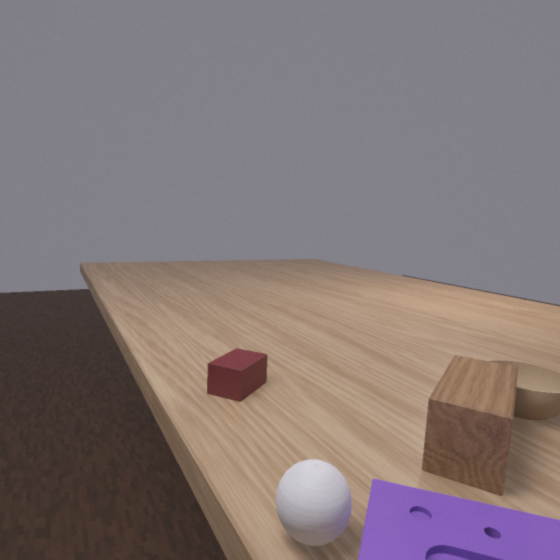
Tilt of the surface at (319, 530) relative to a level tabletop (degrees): 86
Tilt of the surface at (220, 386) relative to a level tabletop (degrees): 90
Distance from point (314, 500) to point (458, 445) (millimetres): 119
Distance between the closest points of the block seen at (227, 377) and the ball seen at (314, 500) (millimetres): 145
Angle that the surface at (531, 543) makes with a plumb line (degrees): 90
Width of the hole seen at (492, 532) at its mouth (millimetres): 8
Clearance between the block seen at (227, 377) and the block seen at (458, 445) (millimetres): 161
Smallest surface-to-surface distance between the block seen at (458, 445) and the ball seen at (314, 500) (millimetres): 80
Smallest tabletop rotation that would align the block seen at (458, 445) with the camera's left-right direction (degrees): 59
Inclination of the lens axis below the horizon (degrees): 9
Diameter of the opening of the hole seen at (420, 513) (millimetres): 11
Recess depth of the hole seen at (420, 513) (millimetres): 3
